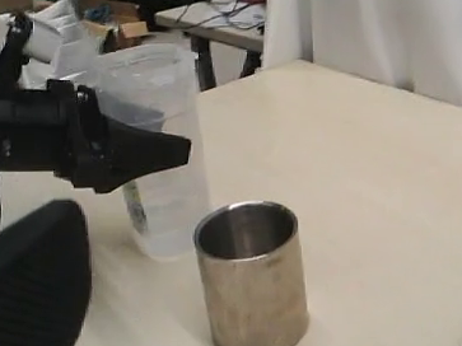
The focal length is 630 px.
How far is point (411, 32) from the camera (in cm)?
81.6
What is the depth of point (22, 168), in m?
0.437
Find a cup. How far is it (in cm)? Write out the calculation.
Location: (238, 272)
Endpoints: (204, 287), (303, 274)
Apparent size = sqrt((303 - 204)**2 + (287 - 274)**2) = 100 px
True size ~ 6.7 cm
Distance = focal length * true size / apparent size = 630 * 6.7 / 100 = 42.2 cm
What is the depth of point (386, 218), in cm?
56.9
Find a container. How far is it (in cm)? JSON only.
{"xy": [148, 82], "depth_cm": 47.8}
